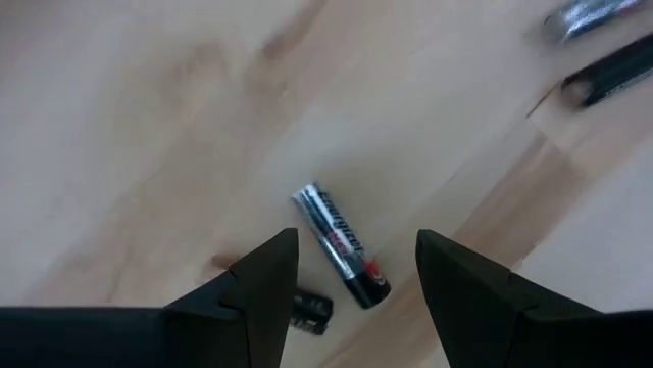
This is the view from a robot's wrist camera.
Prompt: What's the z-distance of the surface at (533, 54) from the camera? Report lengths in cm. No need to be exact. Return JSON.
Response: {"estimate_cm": 13}

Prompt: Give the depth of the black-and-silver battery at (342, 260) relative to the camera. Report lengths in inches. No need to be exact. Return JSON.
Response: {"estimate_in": 5}

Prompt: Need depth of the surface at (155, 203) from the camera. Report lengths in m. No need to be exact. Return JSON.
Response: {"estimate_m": 0.13}

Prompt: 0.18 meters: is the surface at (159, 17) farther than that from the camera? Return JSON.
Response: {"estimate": false}

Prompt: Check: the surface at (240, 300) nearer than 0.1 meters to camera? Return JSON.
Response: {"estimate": true}

